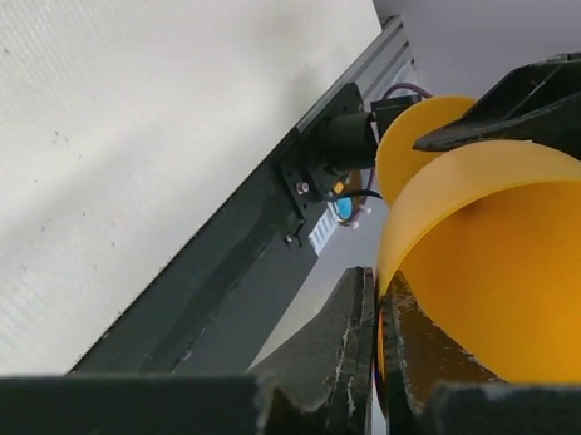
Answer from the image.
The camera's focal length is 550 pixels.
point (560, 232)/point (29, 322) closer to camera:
point (560, 232)
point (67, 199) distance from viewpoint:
37.0 cm
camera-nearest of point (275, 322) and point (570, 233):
point (570, 233)
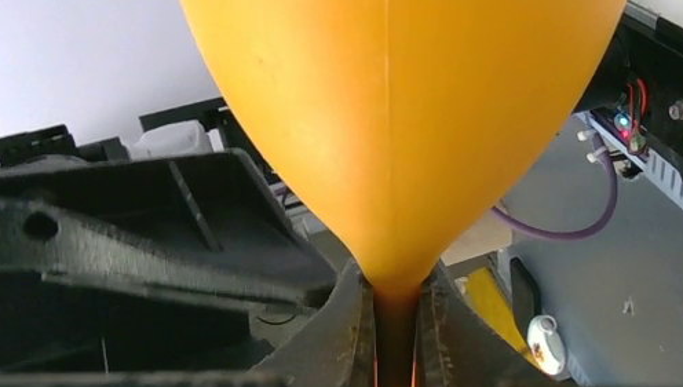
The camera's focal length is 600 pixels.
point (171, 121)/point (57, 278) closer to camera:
point (57, 278)
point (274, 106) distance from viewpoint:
9.4 cm
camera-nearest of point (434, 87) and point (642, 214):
point (434, 87)
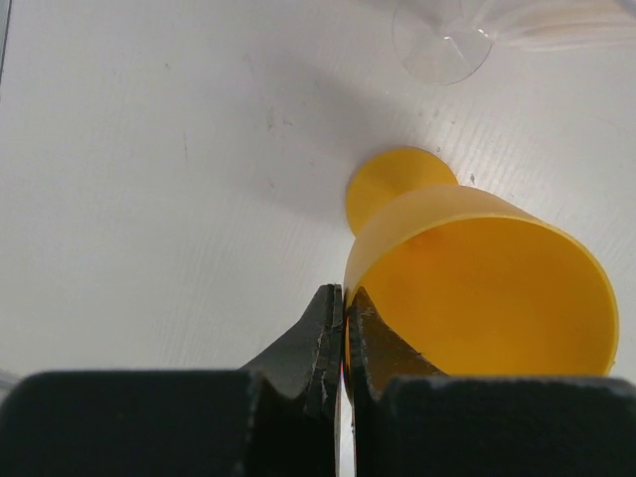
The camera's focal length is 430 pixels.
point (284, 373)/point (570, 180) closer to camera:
point (284, 373)
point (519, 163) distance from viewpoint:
27.4 cm
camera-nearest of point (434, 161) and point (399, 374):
point (399, 374)
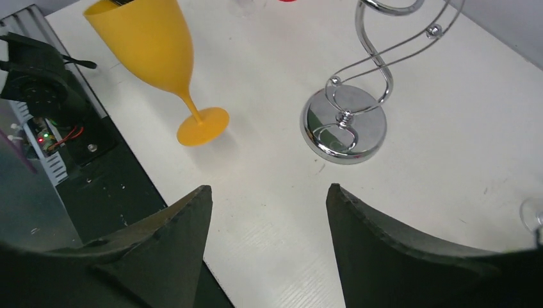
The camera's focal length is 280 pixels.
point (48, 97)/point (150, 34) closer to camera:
point (150, 34)
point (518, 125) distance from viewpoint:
48.6 cm
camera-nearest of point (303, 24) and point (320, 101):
point (320, 101)
